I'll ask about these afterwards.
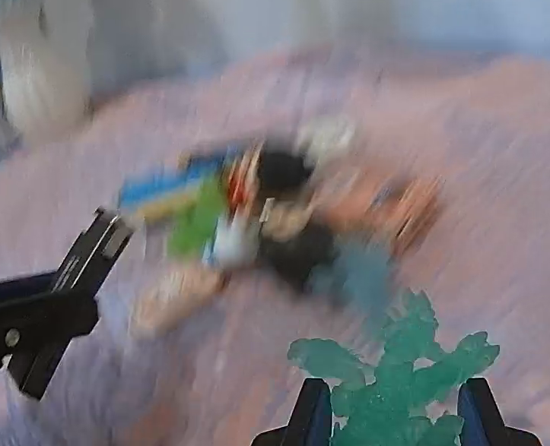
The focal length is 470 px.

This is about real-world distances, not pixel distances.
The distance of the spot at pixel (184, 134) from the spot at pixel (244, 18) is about 19.4 cm.
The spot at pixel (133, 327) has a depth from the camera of 24.4 cm.
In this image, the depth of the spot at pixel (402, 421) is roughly 10.6 cm.
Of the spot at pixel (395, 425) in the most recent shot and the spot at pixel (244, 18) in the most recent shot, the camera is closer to the spot at pixel (395, 425) in the most recent shot.
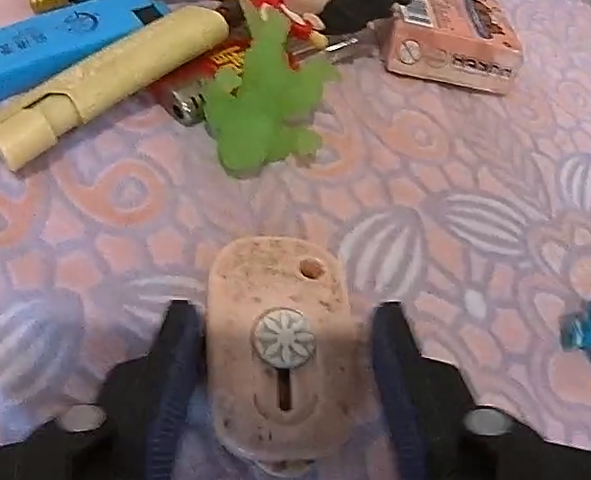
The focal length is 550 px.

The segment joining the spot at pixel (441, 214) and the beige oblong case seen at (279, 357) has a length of 7.5 cm.
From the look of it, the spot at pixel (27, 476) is 6.6 cm from the camera.
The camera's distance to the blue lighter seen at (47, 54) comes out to 14.7 cm.
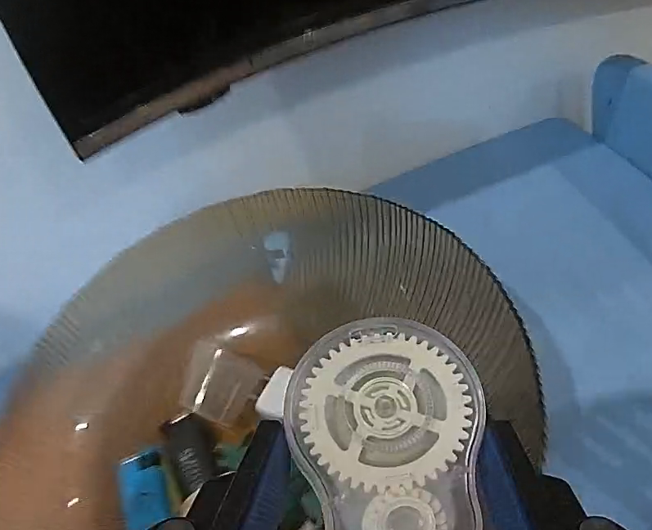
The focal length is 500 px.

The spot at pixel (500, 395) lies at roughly 16.8 cm from the camera.
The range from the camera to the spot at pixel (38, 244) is 33.3 cm.
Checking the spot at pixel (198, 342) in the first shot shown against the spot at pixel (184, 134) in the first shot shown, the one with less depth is the spot at pixel (198, 342) in the first shot shown.
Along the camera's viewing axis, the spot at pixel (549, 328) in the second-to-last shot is 15.2 cm out.
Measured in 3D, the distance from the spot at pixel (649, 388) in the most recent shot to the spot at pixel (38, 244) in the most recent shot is 40.4 cm.
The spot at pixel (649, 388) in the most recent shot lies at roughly 21.3 cm from the camera.
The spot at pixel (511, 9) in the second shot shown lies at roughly 24.9 cm from the camera.
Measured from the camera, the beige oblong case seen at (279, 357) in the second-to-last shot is 11.9 cm away.
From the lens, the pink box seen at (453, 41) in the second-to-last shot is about 18.8 cm away.
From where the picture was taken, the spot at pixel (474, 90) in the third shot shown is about 35.8 cm away.
